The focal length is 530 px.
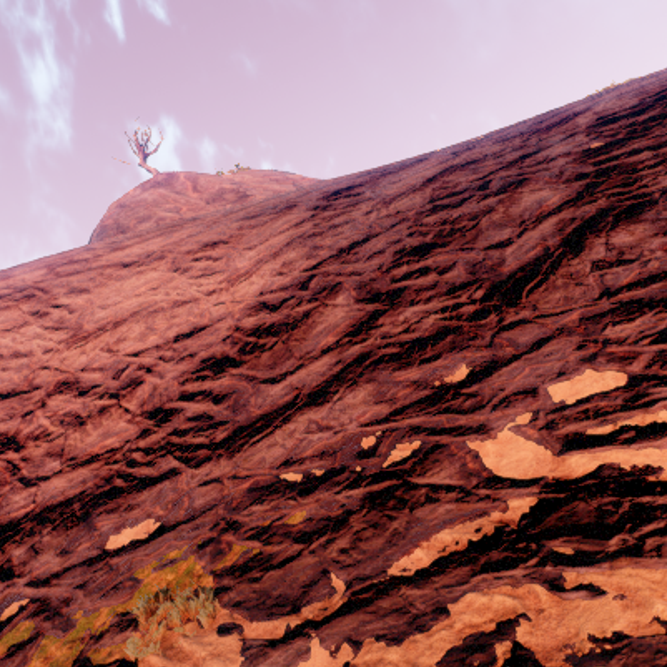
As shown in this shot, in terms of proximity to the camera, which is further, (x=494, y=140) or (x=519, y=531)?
(x=494, y=140)

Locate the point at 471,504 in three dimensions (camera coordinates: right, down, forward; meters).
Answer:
(0.73, 0.91, 2.98)

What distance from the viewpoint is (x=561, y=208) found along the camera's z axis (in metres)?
6.31

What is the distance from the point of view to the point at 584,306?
457 cm

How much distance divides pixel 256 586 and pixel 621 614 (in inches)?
73.5

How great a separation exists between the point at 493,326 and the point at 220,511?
286 centimetres

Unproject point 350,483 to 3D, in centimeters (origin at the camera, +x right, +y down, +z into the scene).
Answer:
(10, 102, 375)

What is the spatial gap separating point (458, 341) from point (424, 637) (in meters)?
3.15

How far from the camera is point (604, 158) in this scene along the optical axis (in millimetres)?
6954

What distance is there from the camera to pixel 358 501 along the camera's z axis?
350 cm

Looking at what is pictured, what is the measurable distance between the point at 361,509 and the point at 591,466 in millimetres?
1334

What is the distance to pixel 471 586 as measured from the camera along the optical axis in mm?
2380

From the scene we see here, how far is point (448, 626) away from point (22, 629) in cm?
322

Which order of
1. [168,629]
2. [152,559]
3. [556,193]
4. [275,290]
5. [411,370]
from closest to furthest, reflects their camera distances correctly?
[168,629] → [152,559] → [411,370] → [556,193] → [275,290]

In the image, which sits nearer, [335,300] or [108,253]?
[335,300]

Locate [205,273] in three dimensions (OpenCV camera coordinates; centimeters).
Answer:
(-239, -113, 971)

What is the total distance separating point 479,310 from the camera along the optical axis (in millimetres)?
5322

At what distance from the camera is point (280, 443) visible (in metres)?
4.83

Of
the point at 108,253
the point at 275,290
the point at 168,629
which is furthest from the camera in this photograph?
the point at 108,253

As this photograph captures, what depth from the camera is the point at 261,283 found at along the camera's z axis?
849 cm

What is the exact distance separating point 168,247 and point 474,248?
25.1ft

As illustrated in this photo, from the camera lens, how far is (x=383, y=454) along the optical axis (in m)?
3.91

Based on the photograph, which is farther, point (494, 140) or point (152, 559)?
point (494, 140)
